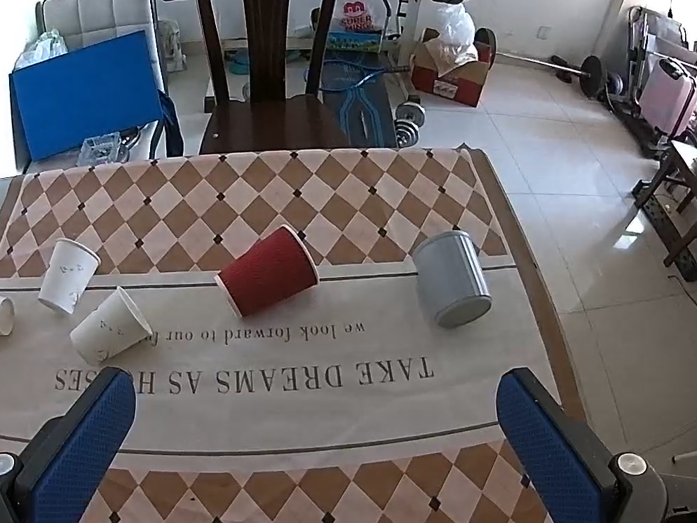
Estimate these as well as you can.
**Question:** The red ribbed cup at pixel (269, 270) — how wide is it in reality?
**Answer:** About 7.7 cm.

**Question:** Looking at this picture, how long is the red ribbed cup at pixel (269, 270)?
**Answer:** About 11.0 cm.

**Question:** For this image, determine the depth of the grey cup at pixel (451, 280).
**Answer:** About 50.6 cm.

